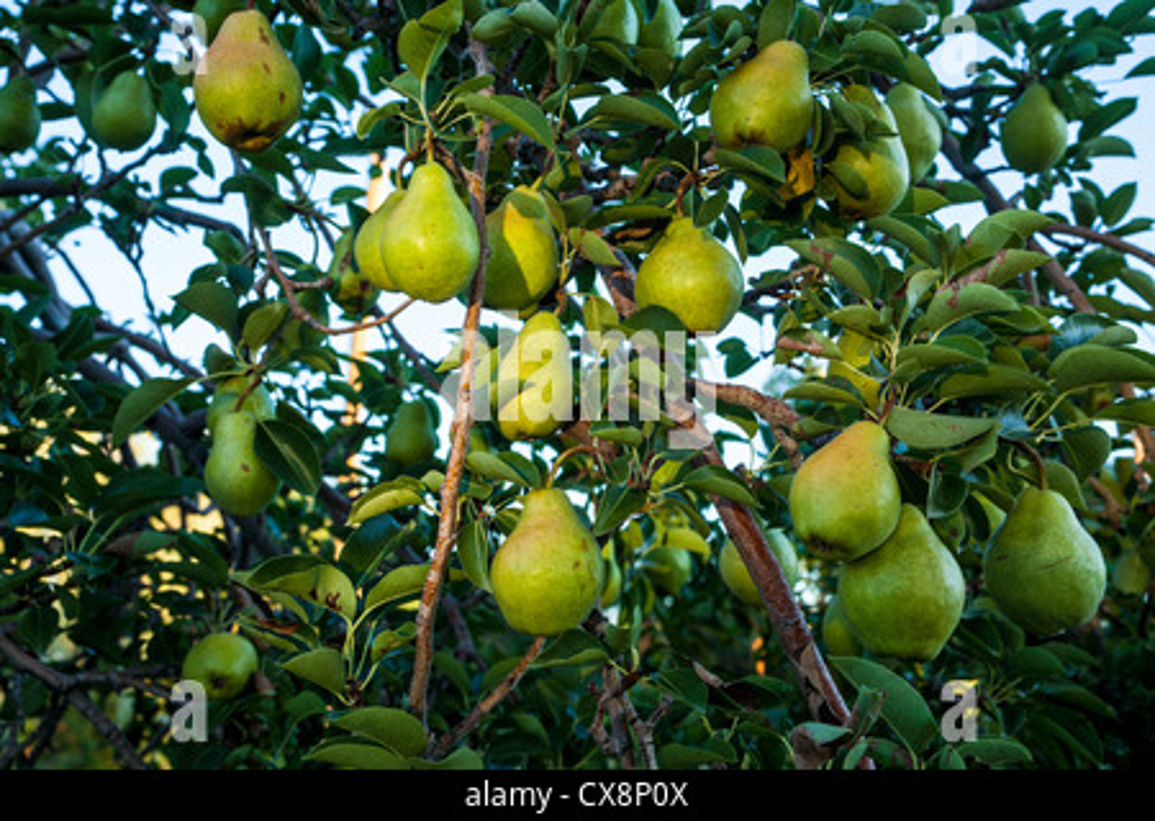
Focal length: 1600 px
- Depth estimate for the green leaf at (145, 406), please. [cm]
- 112.1 centimetres, roughly.
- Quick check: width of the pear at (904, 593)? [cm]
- About 7.5 centimetres, judging by the image.
